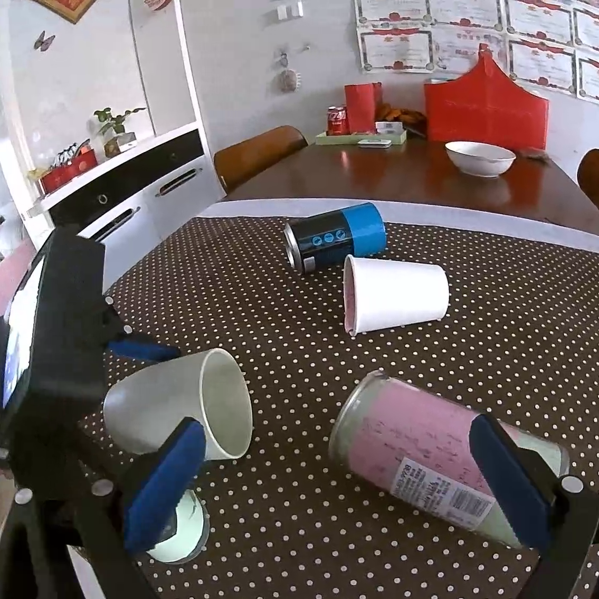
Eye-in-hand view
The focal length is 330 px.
The real-world length of the blue-and-black can at (335, 235) comes to approximately 0.122m.
The pale green lid at (180, 528) has a depth from the camera of 0.164m.
The real width of the white paper cup at (396, 301) is roughly 0.059m.
Measured across, the blue-and-black can at (335, 235) comes to 0.062m.
When the blue-and-black can at (335, 235) and the white paper cup at (396, 301) are compared by distance to the camera, the closer is the white paper cup.
Measured from the camera, the pink jar at (441, 454) is 0.155m away.
